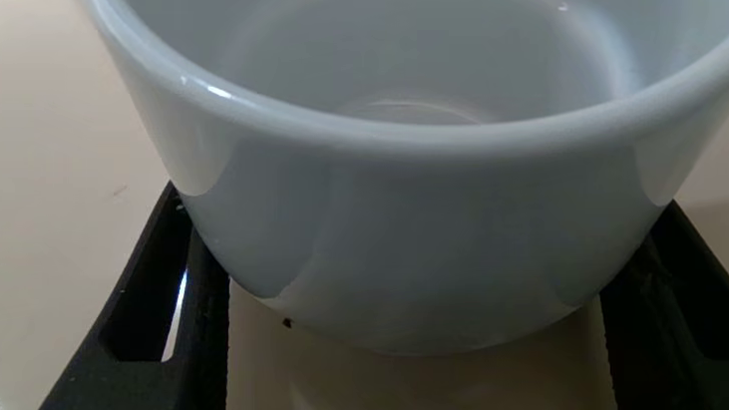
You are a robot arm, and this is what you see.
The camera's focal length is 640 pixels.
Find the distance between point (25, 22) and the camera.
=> About 0.187 m
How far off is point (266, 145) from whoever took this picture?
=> About 0.061 m
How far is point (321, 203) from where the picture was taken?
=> About 0.066 m
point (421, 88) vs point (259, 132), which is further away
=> Point (421, 88)
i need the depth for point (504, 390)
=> About 0.118 m
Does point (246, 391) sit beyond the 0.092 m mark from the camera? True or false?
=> True
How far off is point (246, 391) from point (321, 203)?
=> About 0.071 m
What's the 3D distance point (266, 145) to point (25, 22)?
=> About 0.162 m
